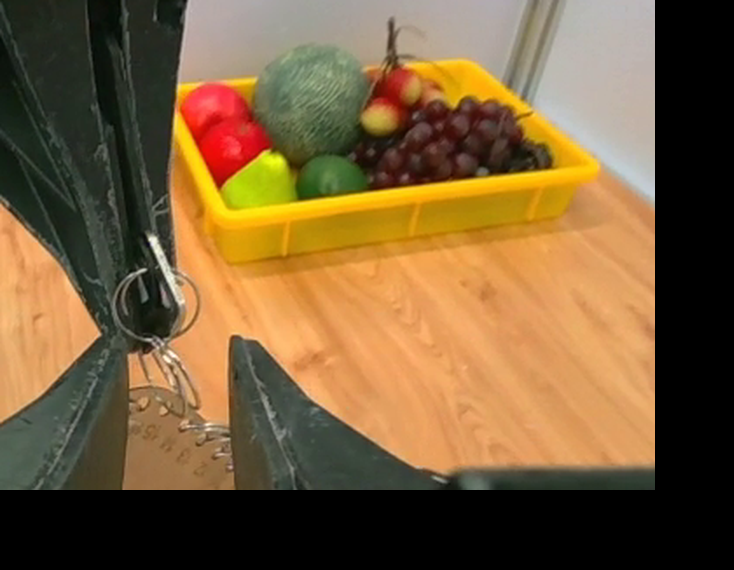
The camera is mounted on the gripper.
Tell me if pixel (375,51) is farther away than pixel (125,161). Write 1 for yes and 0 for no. 1
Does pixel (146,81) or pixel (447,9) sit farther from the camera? Pixel (447,9), it's more distant.
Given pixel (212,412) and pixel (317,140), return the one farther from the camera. Pixel (317,140) is the more distant one.
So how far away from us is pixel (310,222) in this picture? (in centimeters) Estimated at 65.5 cm.
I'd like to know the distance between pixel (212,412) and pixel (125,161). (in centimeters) Estimated: 39.8 cm.
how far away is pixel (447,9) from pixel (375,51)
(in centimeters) About 9.3 cm.
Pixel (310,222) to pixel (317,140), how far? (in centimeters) 11.2 cm or so.
